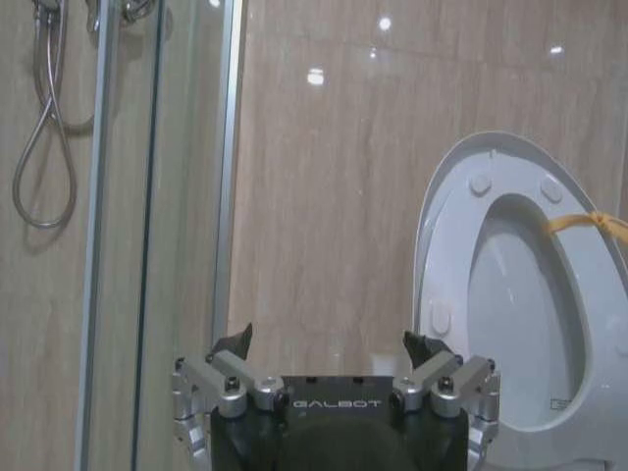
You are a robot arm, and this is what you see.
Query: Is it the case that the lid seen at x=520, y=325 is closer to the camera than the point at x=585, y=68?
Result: yep
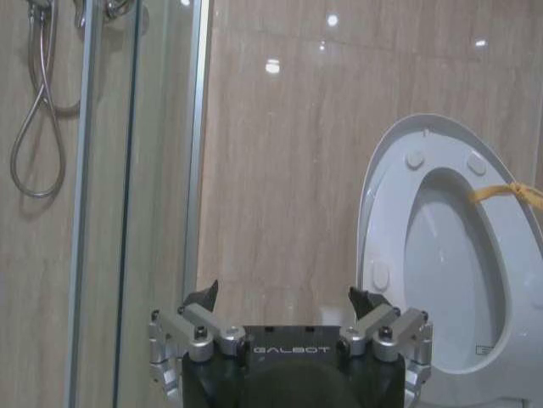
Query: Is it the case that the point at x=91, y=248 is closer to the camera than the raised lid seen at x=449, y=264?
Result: yep
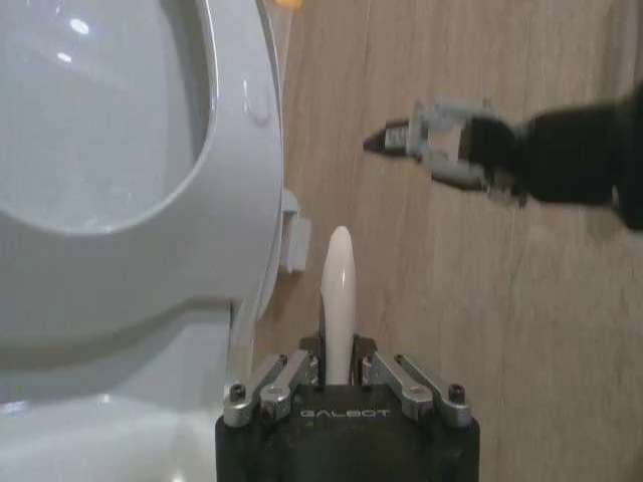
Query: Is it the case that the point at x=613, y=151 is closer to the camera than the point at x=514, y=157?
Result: yep
